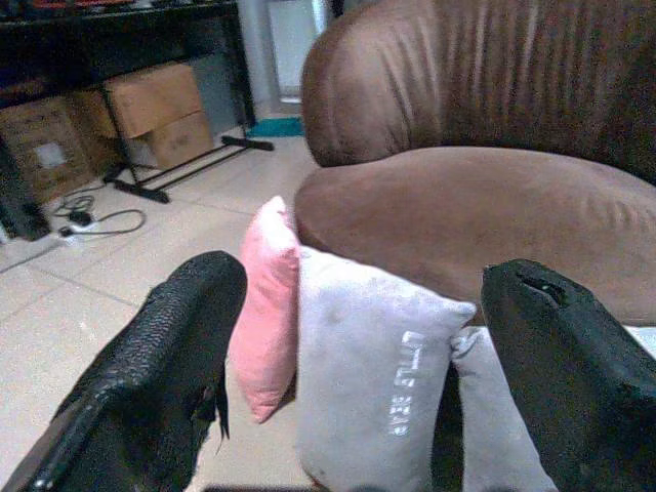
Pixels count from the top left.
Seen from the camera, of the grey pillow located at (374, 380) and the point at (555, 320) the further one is the grey pillow located at (374, 380).
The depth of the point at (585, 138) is 85 cm.
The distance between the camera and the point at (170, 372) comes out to 6 cm.
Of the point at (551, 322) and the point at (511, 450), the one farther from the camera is the point at (511, 450).
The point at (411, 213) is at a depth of 66 cm.
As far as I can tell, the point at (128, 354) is 6 cm from the camera.
